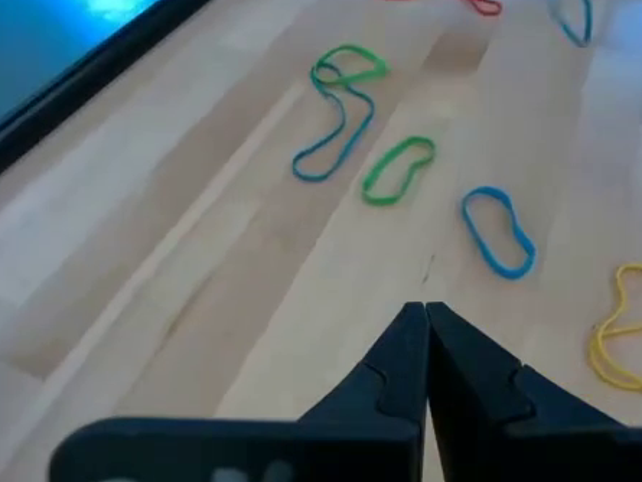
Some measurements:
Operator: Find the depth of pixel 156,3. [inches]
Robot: 18in or so.
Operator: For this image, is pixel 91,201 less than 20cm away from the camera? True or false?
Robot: False.
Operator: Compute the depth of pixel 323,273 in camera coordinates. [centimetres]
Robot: Around 29cm.
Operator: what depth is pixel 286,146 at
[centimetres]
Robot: 36cm, roughly.
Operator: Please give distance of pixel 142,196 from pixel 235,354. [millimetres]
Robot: The distance is about 142mm.
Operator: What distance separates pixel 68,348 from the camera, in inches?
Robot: It's 11in away.
